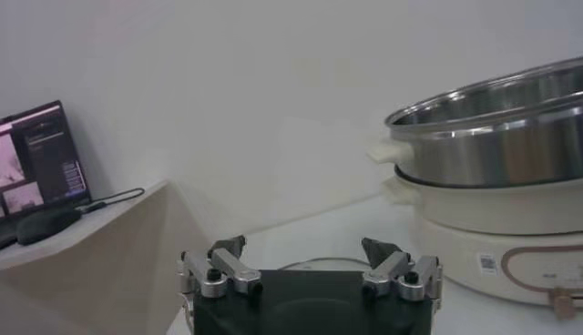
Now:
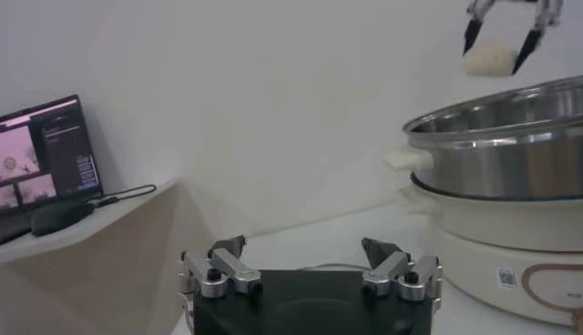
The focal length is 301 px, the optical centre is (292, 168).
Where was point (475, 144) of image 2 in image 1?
[453, 134]
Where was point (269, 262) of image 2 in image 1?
[261, 259]
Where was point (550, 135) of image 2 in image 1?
[524, 122]
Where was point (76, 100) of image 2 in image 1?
[59, 106]
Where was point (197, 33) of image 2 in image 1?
[179, 33]
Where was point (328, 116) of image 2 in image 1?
[314, 111]
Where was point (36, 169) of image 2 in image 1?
[21, 178]
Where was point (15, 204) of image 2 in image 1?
[2, 214]
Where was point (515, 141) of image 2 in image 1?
[491, 129]
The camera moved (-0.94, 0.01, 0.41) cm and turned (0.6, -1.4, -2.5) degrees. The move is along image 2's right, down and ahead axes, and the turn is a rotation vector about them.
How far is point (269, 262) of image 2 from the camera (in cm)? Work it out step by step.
Same point in image 1: (261, 259)
Lens distortion: small
Corrected for the turn = (261, 259) rotated by (-0.6, 1.4, 2.5) degrees = (264, 261)
Disparity in x = 264 - 269 = -5 px, too small to triangulate
Depth by eye: about 62.0 cm
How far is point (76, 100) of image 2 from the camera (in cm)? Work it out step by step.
Same point in image 1: (59, 106)
Lens distortion: small
Corrected for the turn = (59, 106) rotated by (-0.6, 1.4, 2.5) degrees = (74, 101)
Disparity in x = 74 - 76 = -2 px, too small to triangulate
Depth by eye: about 69.8 cm
